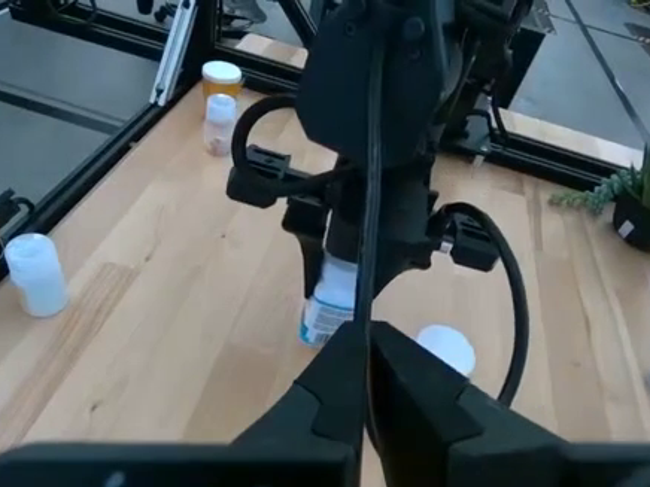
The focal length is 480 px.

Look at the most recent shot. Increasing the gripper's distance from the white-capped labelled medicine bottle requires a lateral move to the right.
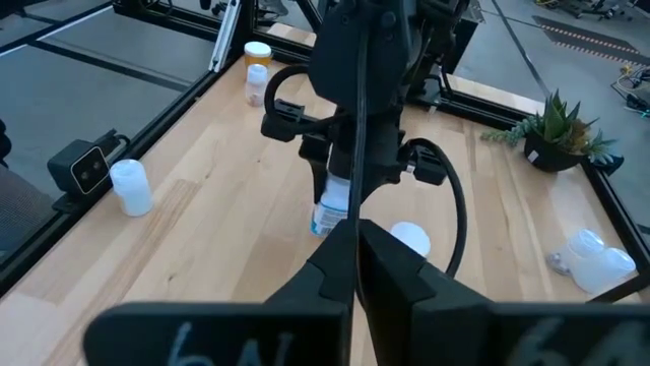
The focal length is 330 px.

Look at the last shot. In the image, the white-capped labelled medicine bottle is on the left.
